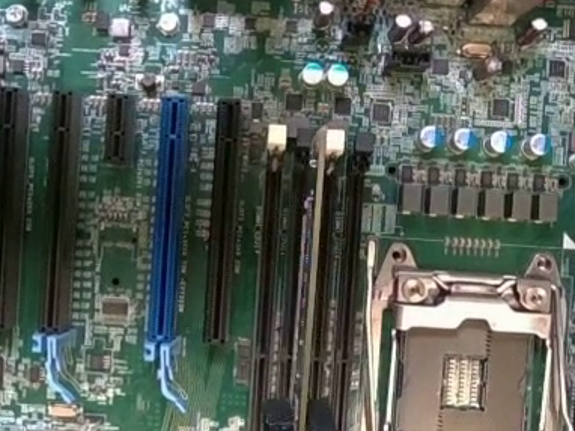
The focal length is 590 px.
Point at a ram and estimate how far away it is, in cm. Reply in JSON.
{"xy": [313, 287], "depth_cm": 22.0}
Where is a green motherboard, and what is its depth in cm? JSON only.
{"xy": [146, 62], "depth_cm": 22.6}
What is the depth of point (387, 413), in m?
0.223
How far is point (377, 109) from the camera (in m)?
0.226
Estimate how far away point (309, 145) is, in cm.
20.6
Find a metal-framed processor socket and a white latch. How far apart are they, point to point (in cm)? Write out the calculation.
Metal-framed processor socket: at (467, 365), depth ≈ 22.5 cm
White latch: at (334, 142), depth ≈ 20.7 cm
Offset in the image plane ≈ 9.7 cm
Depth offset = 22.5 − 20.7 = 1.8 cm
Straight-line distance = √(offset in the image plane² + depth offset²) = √(9.7² + 1.8²) = 9.9 cm
